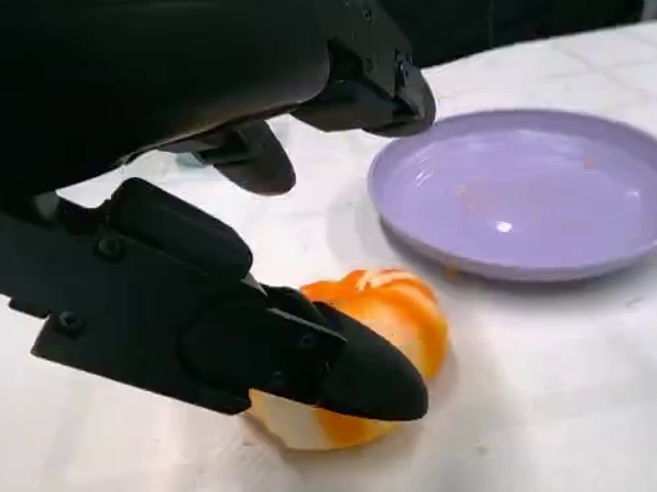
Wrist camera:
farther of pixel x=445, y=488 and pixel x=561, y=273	Pixel x=561, y=273
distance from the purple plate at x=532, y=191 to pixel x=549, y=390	16.5 cm
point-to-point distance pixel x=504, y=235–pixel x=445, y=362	10.8 cm
